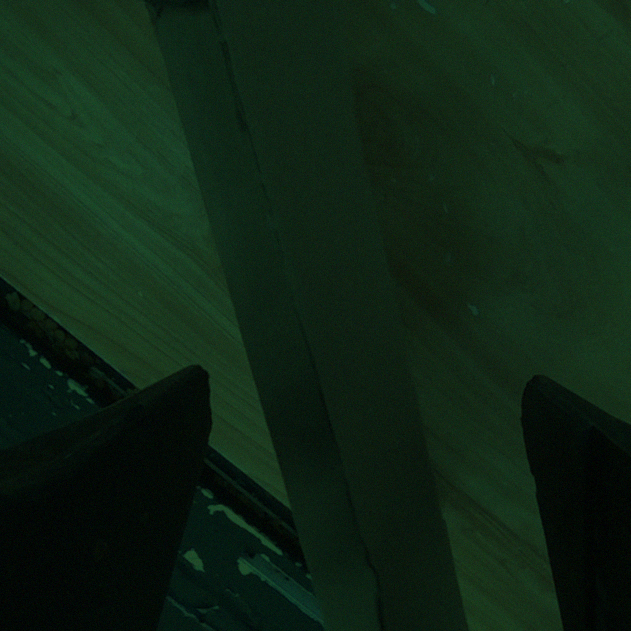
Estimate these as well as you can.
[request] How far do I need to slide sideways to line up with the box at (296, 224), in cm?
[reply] left by 1.2
